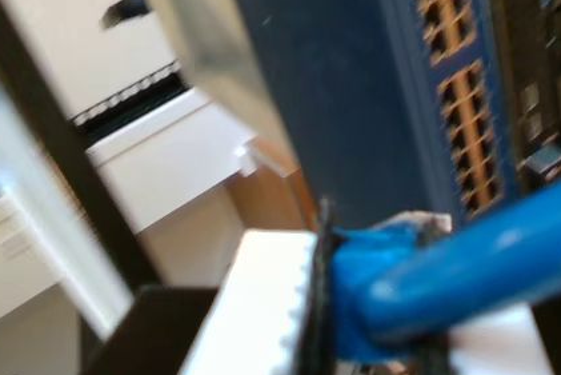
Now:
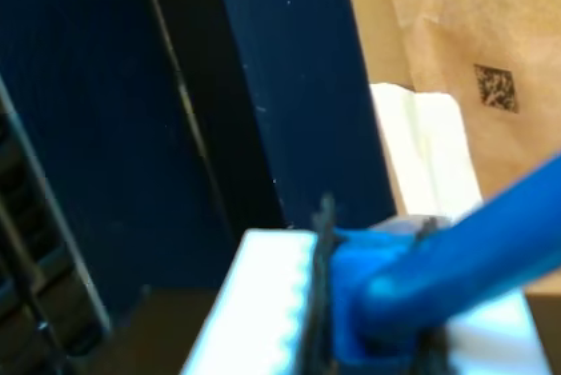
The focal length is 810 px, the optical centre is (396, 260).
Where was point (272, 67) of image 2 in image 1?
out of view
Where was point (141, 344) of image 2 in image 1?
on the gripper
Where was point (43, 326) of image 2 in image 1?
out of view
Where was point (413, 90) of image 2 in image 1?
out of view
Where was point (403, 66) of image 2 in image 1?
out of view
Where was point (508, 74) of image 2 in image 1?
out of view
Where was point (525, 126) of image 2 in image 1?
out of view
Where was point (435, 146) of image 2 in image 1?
out of view
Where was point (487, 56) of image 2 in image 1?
out of view
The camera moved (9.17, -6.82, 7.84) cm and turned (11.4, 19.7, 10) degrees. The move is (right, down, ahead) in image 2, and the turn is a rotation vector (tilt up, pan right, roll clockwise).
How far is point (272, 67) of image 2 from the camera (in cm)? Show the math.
In image 1: out of view, so can't triangulate
Estimated depth ≈ 44.9 cm
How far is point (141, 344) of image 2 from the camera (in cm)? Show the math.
In image 1: it moves with the camera, so can't triangulate
Estimated depth ≈ 8.5 cm
